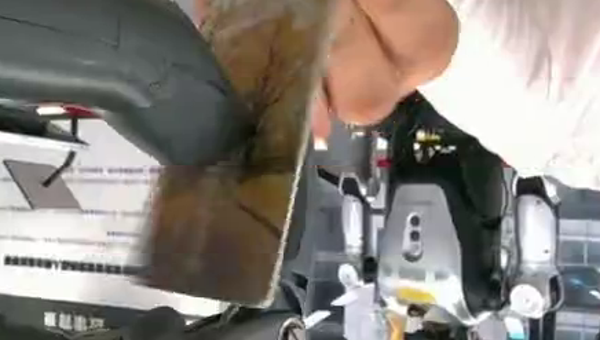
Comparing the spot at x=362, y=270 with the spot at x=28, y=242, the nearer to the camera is the spot at x=362, y=270.
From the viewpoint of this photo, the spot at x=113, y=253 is 5.1 m away.
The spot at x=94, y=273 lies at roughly 5.2 m from the camera.
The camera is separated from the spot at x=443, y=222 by 1.7 m.
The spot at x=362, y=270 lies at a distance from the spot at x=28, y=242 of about 4.3 m.
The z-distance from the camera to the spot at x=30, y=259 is 5.2 m.
